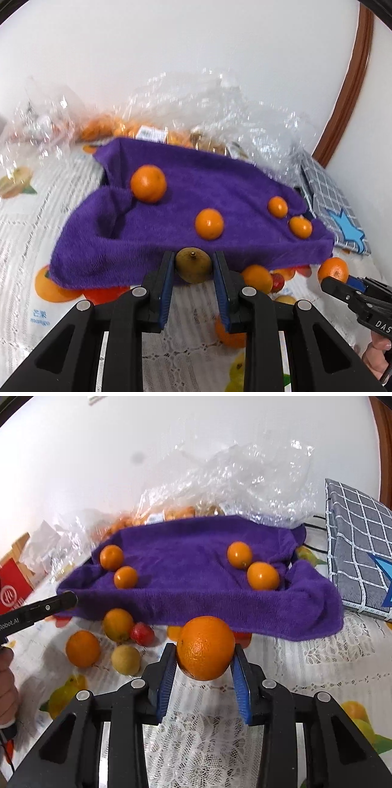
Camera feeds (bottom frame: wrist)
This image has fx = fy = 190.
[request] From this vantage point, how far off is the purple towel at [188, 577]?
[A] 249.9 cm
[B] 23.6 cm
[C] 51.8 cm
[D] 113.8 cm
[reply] B
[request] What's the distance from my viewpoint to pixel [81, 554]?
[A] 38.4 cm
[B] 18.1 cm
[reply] A
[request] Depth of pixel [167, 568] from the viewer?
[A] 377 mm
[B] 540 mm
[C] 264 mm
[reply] C
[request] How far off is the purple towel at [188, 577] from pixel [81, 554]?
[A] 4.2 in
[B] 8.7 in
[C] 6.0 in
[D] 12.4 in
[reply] D
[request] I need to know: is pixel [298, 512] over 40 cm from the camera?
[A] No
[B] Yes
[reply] A
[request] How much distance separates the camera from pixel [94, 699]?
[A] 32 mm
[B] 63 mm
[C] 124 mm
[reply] B
